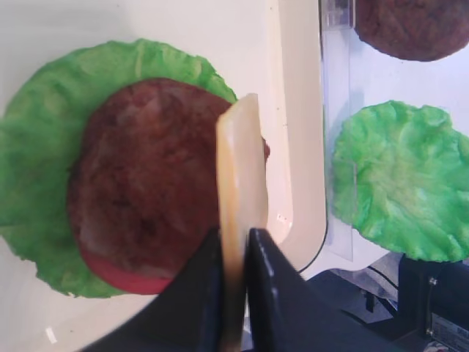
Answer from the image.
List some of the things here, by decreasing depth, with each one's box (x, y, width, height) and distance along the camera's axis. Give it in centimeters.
1. green lettuce leaf: [333, 101, 136, 160], 25.7 cm
2. cream plastic tray: [0, 0, 326, 352], 22.2 cm
3. brown meat patty: [355, 0, 114, 62], 21.6 cm
4. brown meat patty: [67, 78, 163, 200], 15.0 cm
5. green lettuce leaf: [0, 40, 236, 258], 14.1 cm

